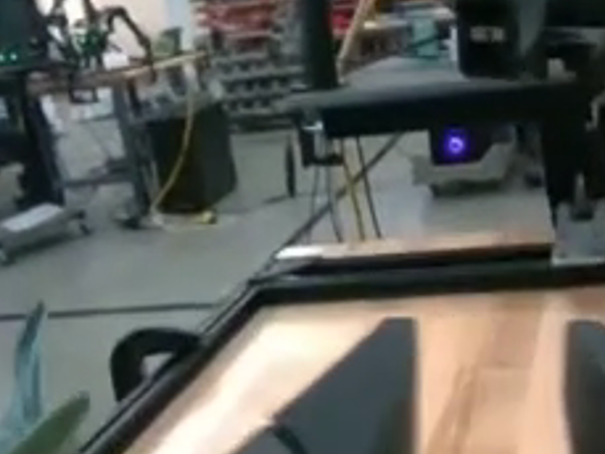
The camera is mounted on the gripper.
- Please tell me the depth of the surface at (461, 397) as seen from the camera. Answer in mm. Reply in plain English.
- Along the camera's viewing axis, the surface at (461, 397) is 650 mm out.
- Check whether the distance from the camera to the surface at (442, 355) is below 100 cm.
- Yep
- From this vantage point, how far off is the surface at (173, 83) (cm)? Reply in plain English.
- The z-distance from the camera to the surface at (173, 83) is 465.4 cm.
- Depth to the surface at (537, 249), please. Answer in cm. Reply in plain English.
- The distance between the lens and the surface at (537, 249) is 91.3 cm.
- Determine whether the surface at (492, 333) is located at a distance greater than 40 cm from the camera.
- Yep
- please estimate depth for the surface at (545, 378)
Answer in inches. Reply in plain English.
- The depth of the surface at (545, 378) is 25.6 in.
